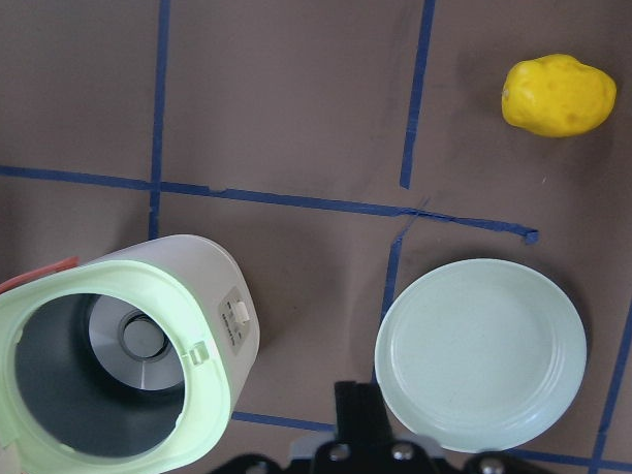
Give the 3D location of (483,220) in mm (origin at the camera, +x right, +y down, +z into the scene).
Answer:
(162, -16, 458)

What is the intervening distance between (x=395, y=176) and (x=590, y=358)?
27.0cm

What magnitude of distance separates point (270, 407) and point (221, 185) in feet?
0.795

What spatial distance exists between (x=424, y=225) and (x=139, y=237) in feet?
0.945

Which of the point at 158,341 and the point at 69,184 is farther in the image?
the point at 69,184

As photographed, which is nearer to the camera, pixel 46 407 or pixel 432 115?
pixel 46 407

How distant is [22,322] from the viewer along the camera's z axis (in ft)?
1.126

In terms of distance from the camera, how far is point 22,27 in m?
0.462

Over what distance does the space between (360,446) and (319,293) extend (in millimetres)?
369

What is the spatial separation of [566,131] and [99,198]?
1.452 feet

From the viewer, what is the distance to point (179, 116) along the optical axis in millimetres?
466

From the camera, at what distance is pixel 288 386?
50.9 centimetres

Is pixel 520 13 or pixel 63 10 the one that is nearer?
pixel 520 13

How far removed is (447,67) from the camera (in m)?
0.435

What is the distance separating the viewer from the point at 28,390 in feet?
1.215

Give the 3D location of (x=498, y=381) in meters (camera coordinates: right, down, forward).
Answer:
(0.184, 0.146, 0.479)

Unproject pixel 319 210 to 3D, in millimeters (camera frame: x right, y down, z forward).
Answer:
(4, -26, 471)

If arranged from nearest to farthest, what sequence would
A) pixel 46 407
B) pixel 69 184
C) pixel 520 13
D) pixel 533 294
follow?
pixel 46 407
pixel 520 13
pixel 533 294
pixel 69 184

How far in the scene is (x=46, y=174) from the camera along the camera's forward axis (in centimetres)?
48.9

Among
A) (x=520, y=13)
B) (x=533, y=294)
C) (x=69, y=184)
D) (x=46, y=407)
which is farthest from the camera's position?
(x=69, y=184)

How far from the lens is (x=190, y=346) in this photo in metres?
0.329

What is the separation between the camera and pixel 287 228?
0.477m

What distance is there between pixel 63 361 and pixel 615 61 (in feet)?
1.825
